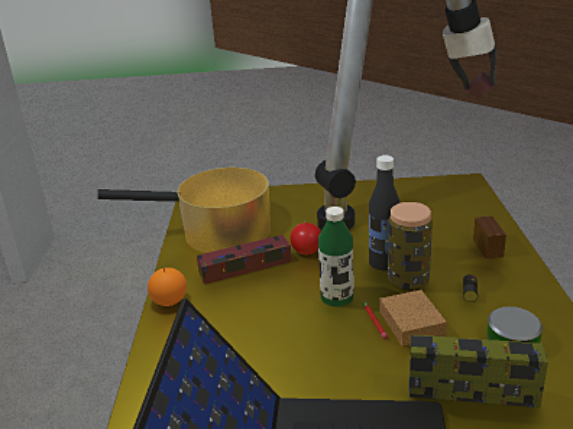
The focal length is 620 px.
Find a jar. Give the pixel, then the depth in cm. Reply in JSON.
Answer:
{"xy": [410, 246], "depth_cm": 112.3}

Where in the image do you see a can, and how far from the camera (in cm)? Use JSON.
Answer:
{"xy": [514, 325], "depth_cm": 101.9}

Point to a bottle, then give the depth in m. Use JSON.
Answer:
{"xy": [381, 213], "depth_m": 1.175}

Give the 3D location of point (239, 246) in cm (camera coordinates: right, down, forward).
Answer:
(-9.7, 6.5, 127.0)

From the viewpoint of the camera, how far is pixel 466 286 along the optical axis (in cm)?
113.6

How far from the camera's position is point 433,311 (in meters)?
1.069

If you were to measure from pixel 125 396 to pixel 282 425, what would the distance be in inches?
10.29

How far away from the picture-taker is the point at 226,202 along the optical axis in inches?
58.17

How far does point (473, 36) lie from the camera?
1298 millimetres

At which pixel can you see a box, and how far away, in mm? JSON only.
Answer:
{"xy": [243, 259], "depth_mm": 1238}

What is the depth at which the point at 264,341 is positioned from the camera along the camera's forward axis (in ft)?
3.520

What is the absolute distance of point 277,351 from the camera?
1049 mm

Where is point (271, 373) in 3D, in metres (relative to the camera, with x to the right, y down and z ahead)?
(-0.025, 0.255, 1.005)

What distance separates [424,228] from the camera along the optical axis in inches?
43.74

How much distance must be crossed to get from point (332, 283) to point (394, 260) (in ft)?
0.425

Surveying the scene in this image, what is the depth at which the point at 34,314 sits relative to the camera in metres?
2.586
